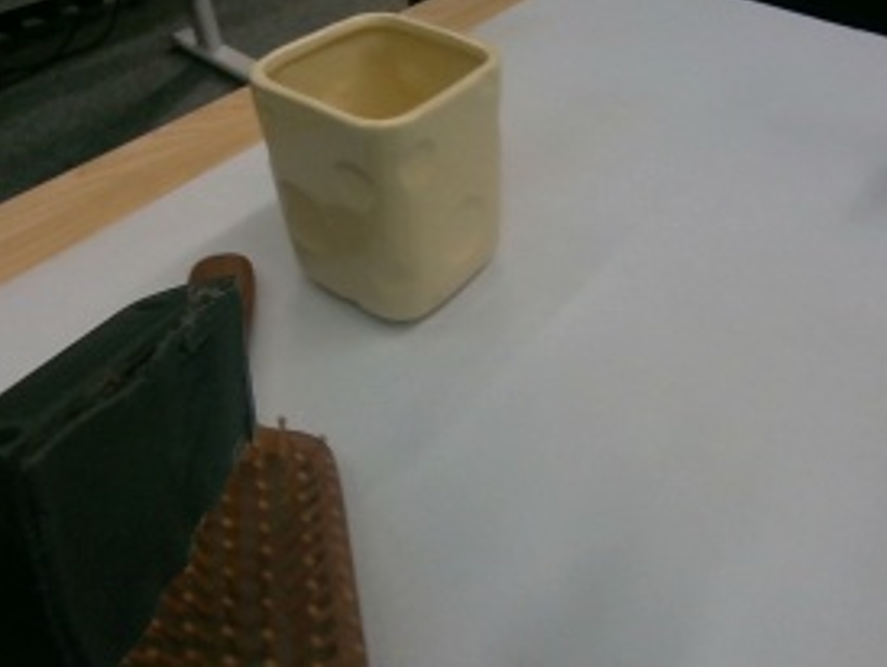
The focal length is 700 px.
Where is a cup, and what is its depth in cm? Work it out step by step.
Pixel: (377, 92)
Edges: (375, 14), (375, 315)
Span in pixels = 315 - 14 = 301 px
Physical span: about 13.6 cm
Depth = focal length * physical span / span in pixels = 700 * 13.6 / 301 = 31.6 cm
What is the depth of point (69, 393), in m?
0.065
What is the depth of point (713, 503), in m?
0.267
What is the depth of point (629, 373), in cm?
31.1
